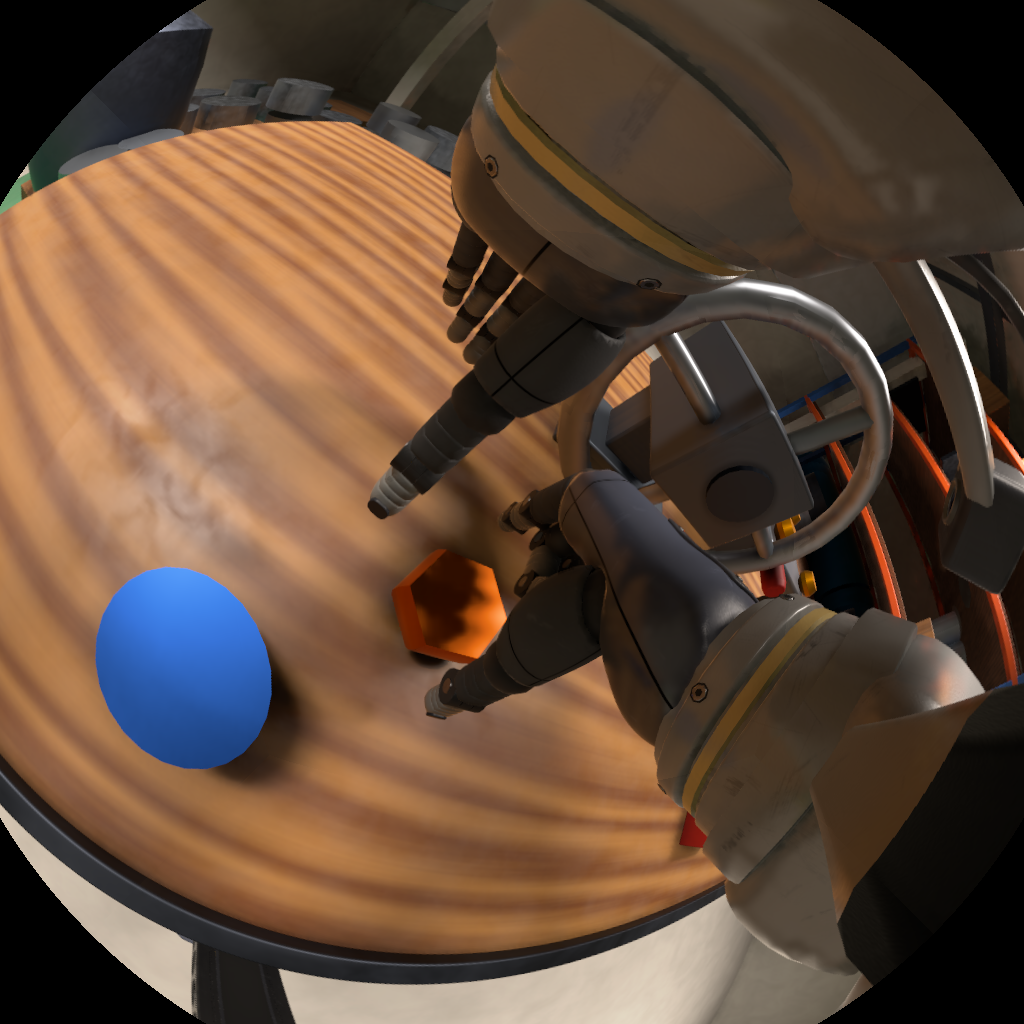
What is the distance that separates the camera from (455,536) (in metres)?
0.245

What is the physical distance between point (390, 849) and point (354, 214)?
591 millimetres

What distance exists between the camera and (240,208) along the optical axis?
19.9 centimetres

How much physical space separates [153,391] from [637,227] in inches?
10.24

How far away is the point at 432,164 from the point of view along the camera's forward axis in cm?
159.3

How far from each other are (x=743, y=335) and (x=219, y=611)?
23.089 ft

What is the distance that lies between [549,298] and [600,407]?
12.62 inches

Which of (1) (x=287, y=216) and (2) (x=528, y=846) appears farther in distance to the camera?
(1) (x=287, y=216)

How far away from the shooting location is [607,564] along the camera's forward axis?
3.79 inches

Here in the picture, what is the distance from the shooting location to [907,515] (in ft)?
10.439

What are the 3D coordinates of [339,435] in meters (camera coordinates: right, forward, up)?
(-0.113, 0.214, 0.050)

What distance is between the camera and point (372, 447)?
0.227 m

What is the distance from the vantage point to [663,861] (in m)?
0.239

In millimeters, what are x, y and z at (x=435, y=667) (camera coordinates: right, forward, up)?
(-46, 200, -94)

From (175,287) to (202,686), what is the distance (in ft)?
0.939

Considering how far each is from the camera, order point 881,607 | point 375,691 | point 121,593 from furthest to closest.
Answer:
1. point 881,607
2. point 375,691
3. point 121,593

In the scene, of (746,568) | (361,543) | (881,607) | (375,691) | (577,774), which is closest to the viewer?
(375,691)

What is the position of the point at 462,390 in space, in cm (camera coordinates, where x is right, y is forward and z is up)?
(-1.5, 10.3, 3.7)

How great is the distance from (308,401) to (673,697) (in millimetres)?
249

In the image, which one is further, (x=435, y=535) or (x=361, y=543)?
(x=435, y=535)

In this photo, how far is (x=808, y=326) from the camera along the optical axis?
136 mm

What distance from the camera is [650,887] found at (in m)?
0.215
